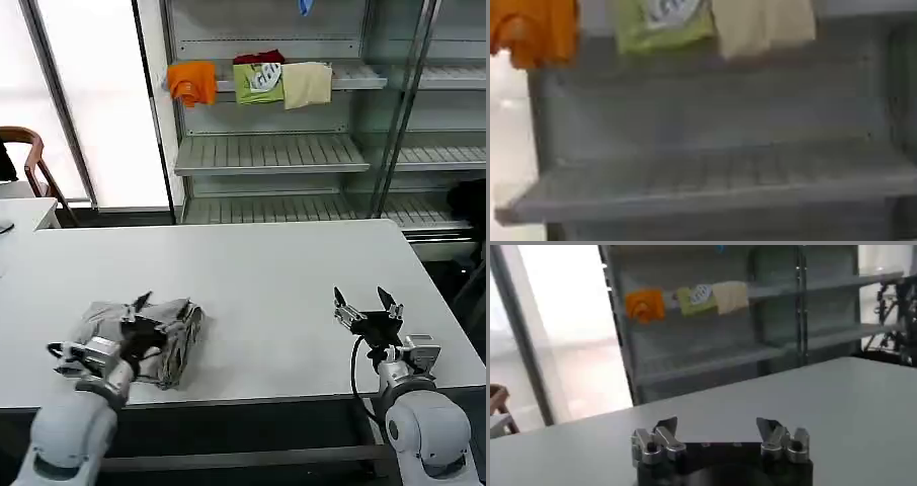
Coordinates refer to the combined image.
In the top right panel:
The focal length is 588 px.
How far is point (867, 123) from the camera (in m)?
1.543
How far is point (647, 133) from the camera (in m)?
1.532
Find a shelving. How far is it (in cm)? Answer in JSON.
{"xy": [706, 161], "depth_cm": 142.9}
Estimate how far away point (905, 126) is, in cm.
141.9
